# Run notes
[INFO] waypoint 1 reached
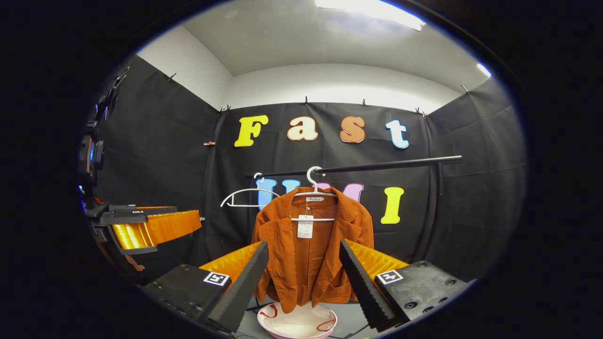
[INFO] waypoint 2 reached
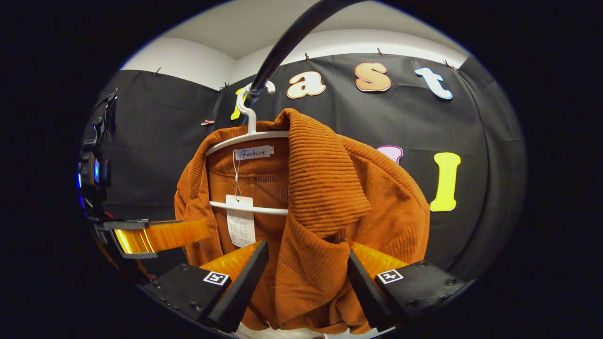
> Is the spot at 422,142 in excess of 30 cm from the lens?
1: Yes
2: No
1
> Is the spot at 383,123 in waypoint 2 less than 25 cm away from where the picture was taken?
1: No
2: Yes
1
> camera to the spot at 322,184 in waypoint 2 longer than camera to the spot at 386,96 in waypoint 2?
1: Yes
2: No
2
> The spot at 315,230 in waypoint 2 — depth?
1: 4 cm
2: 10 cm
2
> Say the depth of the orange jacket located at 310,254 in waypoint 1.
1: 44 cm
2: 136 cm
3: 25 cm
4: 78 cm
1
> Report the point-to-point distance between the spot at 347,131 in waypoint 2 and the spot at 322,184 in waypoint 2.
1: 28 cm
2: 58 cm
2
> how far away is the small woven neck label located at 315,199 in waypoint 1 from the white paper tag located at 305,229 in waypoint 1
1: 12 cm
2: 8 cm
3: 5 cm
1
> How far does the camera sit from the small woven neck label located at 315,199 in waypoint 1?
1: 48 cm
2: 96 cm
1
